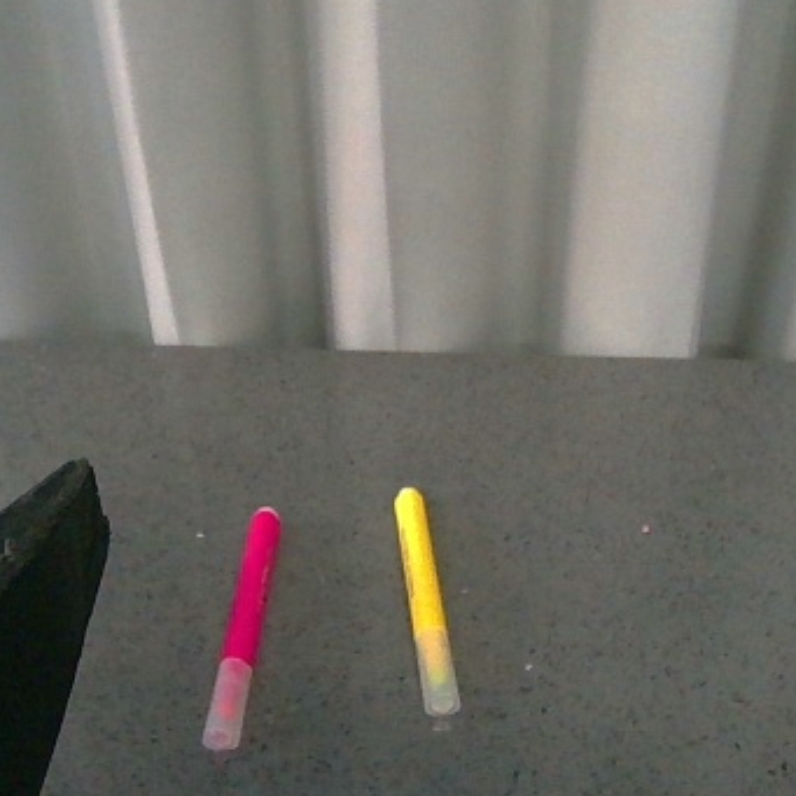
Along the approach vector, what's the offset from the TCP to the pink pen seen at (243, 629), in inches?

roughly 8.5 inches

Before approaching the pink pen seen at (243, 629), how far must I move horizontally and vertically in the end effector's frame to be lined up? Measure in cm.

left 7.8 centimetres, down 28.3 centimetres

